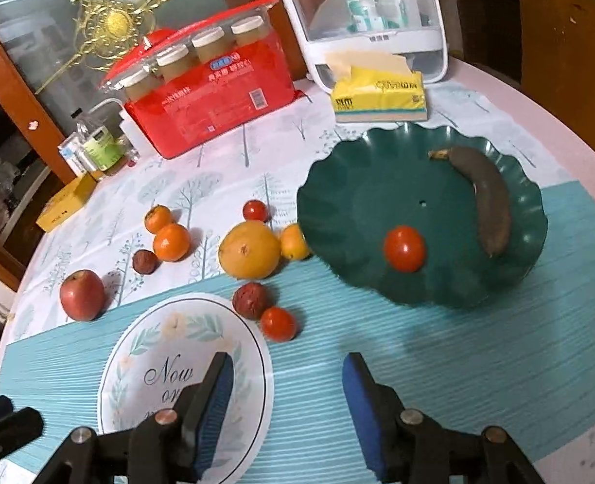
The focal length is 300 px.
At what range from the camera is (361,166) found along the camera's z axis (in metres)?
0.325

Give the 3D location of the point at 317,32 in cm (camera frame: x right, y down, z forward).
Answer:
(3.5, -34.4, 39.8)

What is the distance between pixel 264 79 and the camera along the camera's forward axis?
0.467 m

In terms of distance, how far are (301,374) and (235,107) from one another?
1.505ft

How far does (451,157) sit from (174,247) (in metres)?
0.316

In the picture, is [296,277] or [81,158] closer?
[296,277]

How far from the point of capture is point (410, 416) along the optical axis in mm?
67

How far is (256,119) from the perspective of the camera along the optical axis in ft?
1.711

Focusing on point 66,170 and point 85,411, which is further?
point 66,170

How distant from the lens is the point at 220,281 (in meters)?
0.286

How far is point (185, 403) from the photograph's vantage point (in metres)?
0.079

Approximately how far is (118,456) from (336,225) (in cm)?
24.6

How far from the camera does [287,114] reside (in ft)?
1.627

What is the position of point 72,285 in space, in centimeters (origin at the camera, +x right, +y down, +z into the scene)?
(-27.3, 4.3, 28.3)

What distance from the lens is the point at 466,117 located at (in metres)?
0.359

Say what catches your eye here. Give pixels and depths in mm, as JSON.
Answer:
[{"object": "small tomato", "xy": [279, 324], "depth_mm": 213}, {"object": "apple", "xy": [82, 295], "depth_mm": 284}, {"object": "green dish", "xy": [335, 219], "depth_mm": 279}, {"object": "big yellow-orange citrus", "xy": [249, 249], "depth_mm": 242}, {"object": "brown overripe banana", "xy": [483, 195], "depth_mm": 225}, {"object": "smaller orange", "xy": [294, 241], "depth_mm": 257}]

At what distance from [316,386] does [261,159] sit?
319 mm

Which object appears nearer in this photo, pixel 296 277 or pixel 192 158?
pixel 296 277
